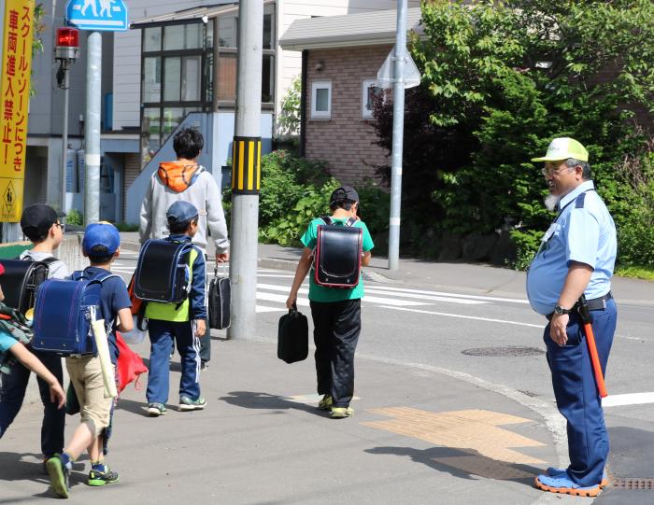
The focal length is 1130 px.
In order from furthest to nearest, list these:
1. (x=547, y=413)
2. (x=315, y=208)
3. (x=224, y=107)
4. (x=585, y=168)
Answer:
(x=224, y=107), (x=315, y=208), (x=547, y=413), (x=585, y=168)

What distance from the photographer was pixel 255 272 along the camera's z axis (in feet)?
35.4

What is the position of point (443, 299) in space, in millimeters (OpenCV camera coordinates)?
(1679, 674, 16297)

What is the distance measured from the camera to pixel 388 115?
2338 centimetres

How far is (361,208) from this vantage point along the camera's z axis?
25125 millimetres

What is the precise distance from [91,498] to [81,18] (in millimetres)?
4970

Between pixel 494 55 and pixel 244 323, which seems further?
pixel 494 55

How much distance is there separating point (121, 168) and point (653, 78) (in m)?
21.8

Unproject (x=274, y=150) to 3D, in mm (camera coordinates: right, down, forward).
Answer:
(-1464, -2824, 31297)

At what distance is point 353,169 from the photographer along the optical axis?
92.3 feet

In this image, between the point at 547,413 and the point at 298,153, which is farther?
the point at 298,153

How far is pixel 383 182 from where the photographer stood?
24734 millimetres

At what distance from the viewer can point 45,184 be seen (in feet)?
141

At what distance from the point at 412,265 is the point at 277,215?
20.0 feet

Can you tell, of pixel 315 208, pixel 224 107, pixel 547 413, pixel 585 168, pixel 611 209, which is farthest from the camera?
pixel 224 107

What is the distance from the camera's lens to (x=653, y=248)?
65.3 ft

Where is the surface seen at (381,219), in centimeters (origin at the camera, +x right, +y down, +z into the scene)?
(119, -71, 2456)

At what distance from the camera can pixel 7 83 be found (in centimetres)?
805

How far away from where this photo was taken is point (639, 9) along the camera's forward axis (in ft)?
67.2

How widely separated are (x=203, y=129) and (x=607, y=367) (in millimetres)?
21905

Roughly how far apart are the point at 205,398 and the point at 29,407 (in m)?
1.28

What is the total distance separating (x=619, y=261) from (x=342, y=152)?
987cm
